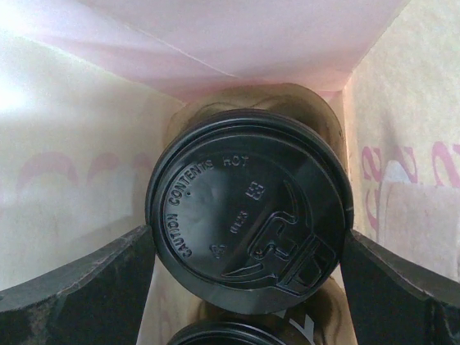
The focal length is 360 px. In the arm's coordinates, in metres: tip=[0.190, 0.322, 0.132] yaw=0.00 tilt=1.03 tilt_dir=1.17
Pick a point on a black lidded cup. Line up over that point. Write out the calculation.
Black lidded cup: pixel (250, 210)
Where the gripper would land: (245, 237)
Offset right in the picture ≈ -0.004 m
Offset up in the picture ≈ 0.012 m
Picture right, in the arm's axes = (cos(yaw), sin(yaw)) = (cos(0.00), sin(0.00)) = (1.000, 0.000)
Picture up, in the arm's axes = (-sin(yaw), cos(yaw)) = (0.000, 1.000)
Move = offset right · picture right + offset up · picture up = -0.004 · (1.000, 0.000) + 0.012 · (0.000, 1.000) = (-0.004, 0.012) m
Goal = tip + move = (0.190, 0.322) + (-0.004, 0.012) = (0.186, 0.334) m
Distance to move = √((-0.004)² + 0.012²) = 0.013 m
Lined up to begin with (within 0.02 m)? 0.013 < 0.02, so yes
